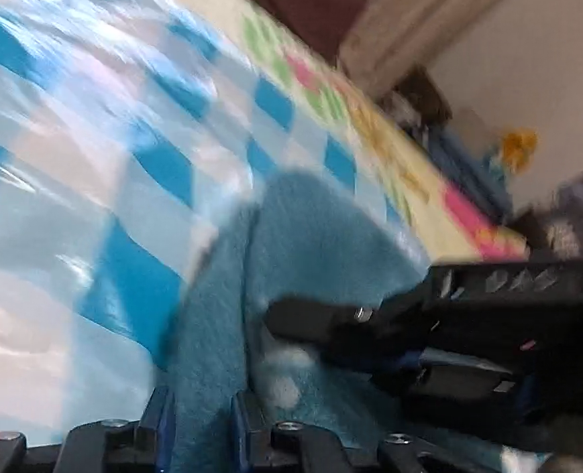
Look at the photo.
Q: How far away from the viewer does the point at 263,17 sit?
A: Approx. 1055 mm
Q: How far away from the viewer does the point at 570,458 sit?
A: Approx. 156 mm
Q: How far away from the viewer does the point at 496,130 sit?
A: Approx. 2174 mm
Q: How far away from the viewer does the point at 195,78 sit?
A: Approx. 422 mm
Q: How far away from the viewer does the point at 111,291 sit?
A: Approx. 199 mm
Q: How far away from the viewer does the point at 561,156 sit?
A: Approx. 1879 mm
